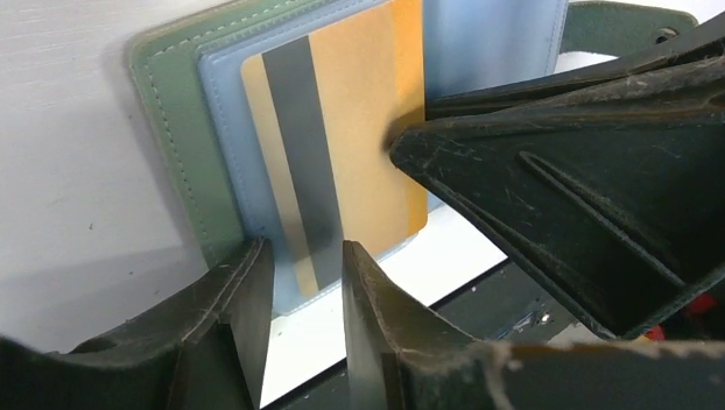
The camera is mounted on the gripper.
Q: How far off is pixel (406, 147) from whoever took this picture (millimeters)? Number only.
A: 149
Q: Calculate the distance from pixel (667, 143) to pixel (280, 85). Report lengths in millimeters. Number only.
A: 95
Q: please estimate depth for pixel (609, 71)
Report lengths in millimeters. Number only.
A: 148
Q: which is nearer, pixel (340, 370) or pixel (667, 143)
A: pixel (667, 143)
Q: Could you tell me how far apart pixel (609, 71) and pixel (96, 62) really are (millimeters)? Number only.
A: 134
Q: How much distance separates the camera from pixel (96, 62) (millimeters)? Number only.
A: 97
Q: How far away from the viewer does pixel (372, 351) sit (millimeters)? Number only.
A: 69
